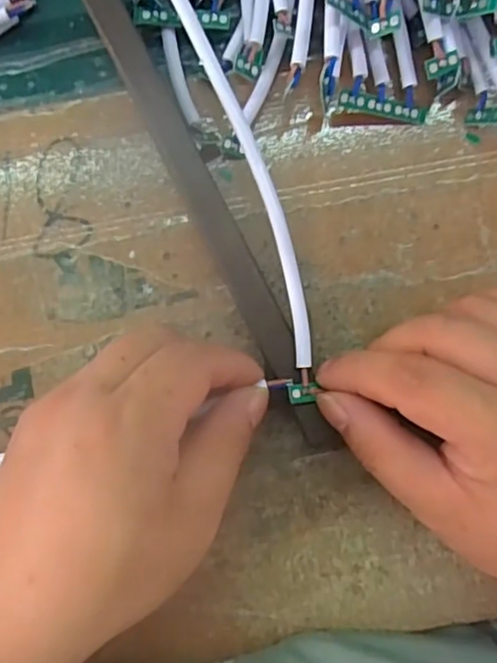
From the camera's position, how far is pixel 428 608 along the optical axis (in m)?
0.28

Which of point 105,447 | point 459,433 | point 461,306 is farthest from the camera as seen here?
point 461,306

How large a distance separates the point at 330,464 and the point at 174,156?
0.493 ft

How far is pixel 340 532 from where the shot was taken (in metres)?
0.28

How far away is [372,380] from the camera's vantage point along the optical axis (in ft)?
0.76

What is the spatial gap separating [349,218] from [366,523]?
137 mm

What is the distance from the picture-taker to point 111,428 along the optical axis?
19.4 centimetres

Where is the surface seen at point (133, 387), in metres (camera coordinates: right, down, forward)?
(-0.039, 0.019, 0.207)

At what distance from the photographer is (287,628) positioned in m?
0.28

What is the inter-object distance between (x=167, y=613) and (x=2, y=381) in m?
0.13

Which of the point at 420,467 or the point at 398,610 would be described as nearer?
the point at 420,467

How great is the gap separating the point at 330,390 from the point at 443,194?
0.11 metres

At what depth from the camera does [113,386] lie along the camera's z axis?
20.9cm

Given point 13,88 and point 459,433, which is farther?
point 13,88

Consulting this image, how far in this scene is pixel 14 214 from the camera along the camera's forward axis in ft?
0.92

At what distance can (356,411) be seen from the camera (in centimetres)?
24.0

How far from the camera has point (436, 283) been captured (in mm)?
281

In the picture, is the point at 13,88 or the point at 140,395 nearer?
the point at 140,395

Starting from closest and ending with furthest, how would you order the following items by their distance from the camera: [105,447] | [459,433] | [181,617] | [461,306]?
[105,447] < [459,433] < [461,306] < [181,617]

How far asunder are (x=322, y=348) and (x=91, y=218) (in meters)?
0.12

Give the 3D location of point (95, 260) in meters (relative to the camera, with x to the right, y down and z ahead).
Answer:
(-0.069, -0.032, 0.280)

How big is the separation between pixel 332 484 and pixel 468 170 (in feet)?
0.50

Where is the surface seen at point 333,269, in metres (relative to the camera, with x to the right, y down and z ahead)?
(0.038, -0.028, 0.280)
